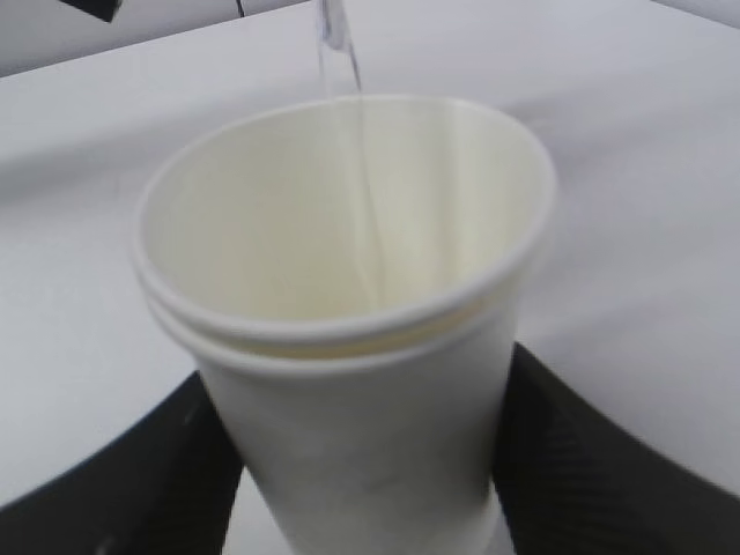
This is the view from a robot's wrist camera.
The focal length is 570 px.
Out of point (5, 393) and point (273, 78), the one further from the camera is point (273, 78).
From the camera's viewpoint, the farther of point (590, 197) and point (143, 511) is point (590, 197).
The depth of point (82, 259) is 30.3 centimeters.
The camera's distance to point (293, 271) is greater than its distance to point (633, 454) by 6.5 centimeters.
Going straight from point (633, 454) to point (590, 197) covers 21.7 centimeters.
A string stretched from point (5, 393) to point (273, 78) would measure 33.2 centimeters.
